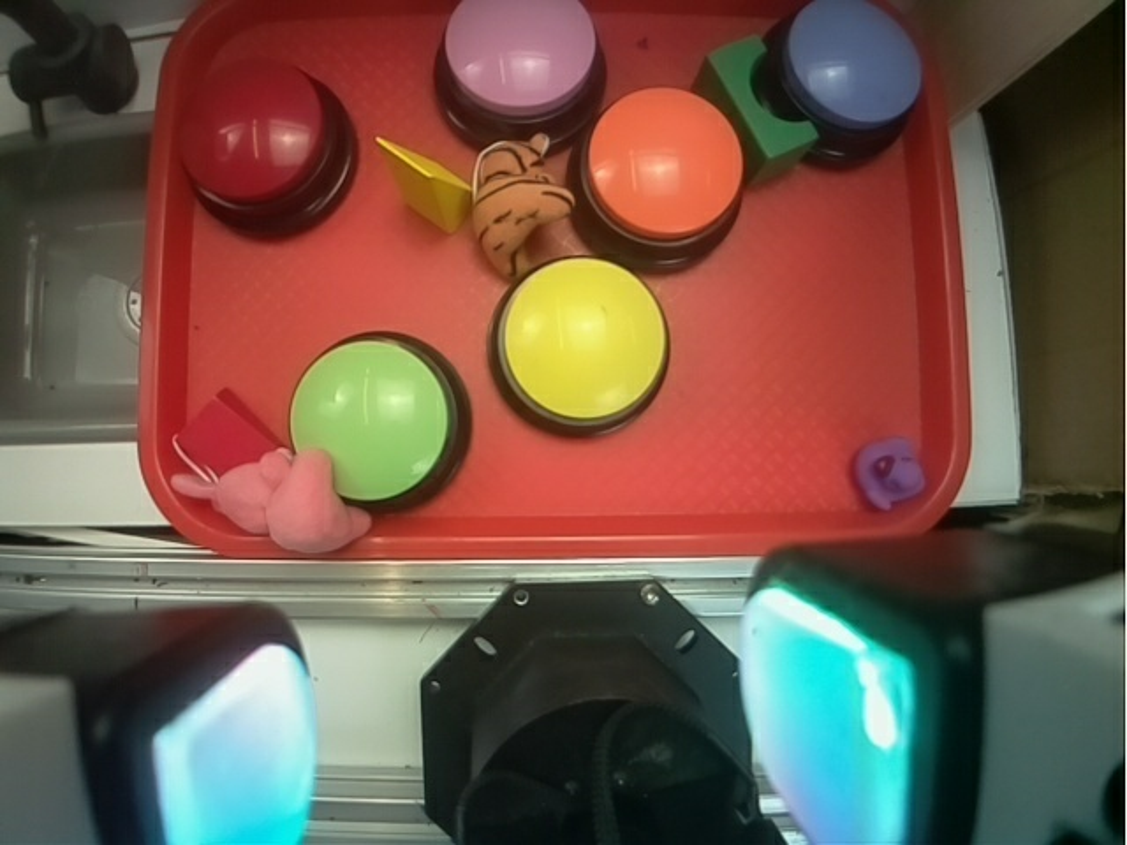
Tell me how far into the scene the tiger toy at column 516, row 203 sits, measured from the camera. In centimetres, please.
Its depth is about 24.5 centimetres.
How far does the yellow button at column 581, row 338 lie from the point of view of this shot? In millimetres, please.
The camera is 255 millimetres from the yellow button at column 581, row 338.
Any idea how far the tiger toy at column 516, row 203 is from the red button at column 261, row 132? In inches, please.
Roughly 4.9 inches in a straight line.
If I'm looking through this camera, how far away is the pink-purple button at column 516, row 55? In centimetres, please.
25.7 centimetres, roughly.
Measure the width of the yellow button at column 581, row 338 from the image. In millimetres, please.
About 81 millimetres.
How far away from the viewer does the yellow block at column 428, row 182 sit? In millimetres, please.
I'd say 236 millimetres.
